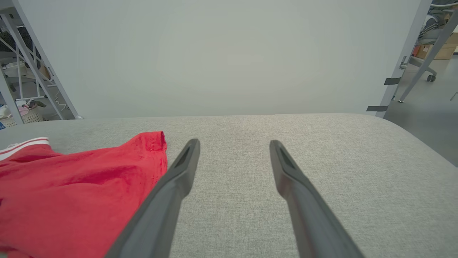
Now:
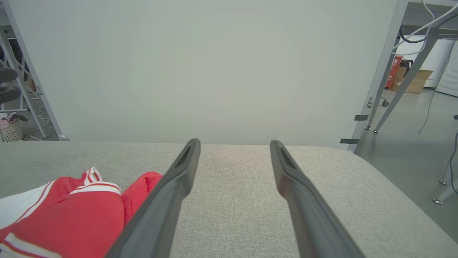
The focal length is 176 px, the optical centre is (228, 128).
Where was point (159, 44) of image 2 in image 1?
[166, 9]
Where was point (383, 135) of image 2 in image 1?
[410, 105]
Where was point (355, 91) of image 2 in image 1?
[387, 50]
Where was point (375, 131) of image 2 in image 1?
[400, 101]
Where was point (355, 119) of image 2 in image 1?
[386, 83]
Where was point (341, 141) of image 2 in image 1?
[368, 108]
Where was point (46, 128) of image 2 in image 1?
[64, 112]
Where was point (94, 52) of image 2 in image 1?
[99, 25]
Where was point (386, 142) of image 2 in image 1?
[412, 112]
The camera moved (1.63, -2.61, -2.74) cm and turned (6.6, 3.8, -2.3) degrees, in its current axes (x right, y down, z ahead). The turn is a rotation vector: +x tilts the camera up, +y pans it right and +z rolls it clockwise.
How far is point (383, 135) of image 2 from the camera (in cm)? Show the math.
Same point in image 1: (410, 105)
Lens distortion: too large to triangulate
Estimated depth: about 149.0 cm
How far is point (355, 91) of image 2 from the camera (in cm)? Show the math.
Same point in image 1: (387, 50)
Lens distortion: too large to triangulate
Estimated depth: about 55.4 cm
